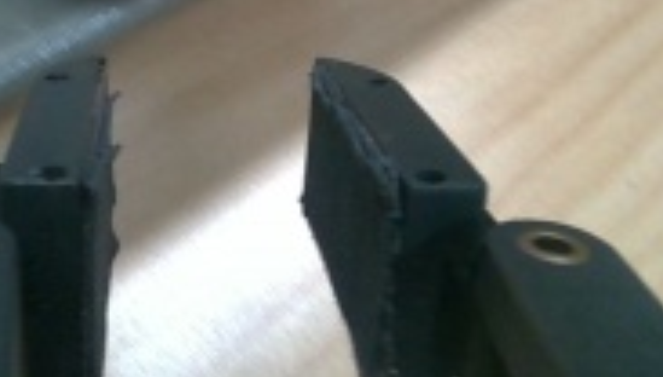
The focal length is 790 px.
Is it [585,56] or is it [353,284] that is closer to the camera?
[353,284]

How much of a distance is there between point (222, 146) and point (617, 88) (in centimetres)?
9.6

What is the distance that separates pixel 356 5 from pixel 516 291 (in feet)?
0.425

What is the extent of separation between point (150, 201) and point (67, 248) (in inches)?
2.92

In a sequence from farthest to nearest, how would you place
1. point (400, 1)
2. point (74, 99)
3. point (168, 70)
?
point (400, 1) → point (168, 70) → point (74, 99)

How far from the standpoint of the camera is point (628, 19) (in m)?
0.212

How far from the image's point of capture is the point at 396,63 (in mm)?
187

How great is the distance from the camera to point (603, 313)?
73 mm

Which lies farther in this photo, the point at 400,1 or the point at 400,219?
the point at 400,1

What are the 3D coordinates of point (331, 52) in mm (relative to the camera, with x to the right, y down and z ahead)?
(-1, -31, 183)

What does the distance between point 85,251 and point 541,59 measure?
0.144 m

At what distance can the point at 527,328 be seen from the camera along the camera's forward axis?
0.236ft

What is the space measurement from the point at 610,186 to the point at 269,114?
74mm

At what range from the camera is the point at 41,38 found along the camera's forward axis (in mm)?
159

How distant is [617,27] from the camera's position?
0.210 meters

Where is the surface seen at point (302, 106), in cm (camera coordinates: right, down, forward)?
(-0.7, -1.8, 17.4)

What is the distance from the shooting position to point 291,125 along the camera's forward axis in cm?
17.0

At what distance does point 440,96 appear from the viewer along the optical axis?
185 mm

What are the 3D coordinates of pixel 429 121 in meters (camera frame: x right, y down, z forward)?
(0.011, -0.008, 0.099)

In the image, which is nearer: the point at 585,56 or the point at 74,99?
the point at 74,99

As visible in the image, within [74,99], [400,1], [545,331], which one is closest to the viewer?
[545,331]

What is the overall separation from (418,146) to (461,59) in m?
0.104

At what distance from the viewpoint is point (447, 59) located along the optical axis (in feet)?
0.626
